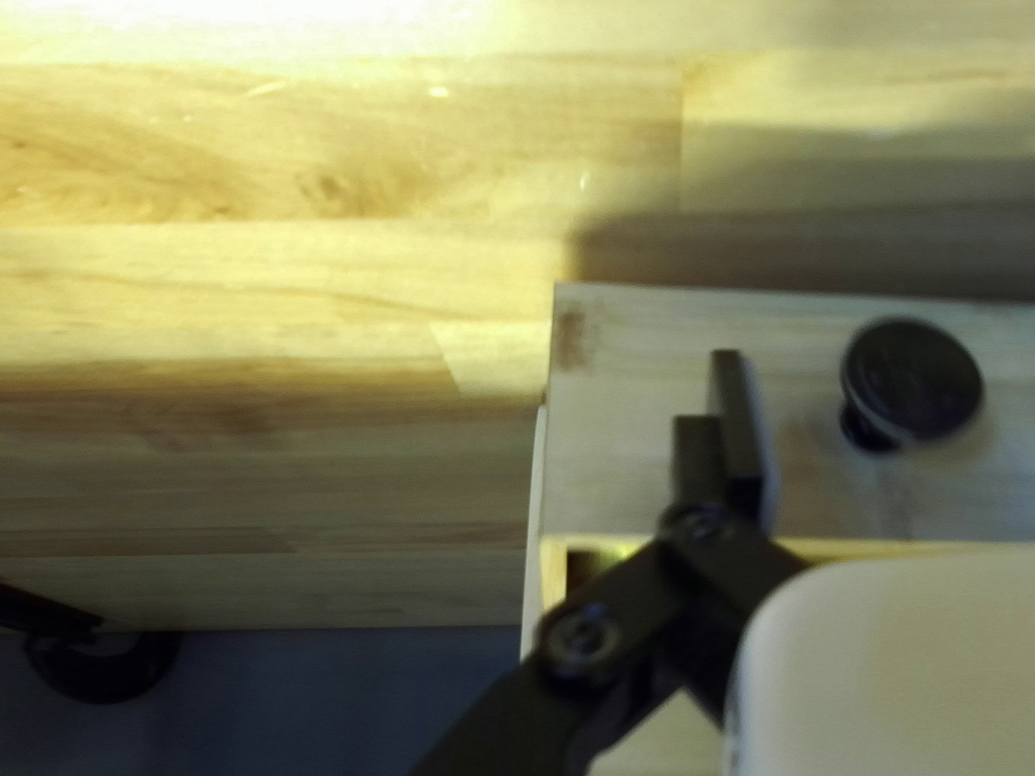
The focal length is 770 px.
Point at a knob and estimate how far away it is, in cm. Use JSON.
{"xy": [910, 386], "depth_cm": 16.3}
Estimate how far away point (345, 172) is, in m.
0.178
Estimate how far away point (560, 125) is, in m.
0.166
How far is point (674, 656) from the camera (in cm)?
10.0
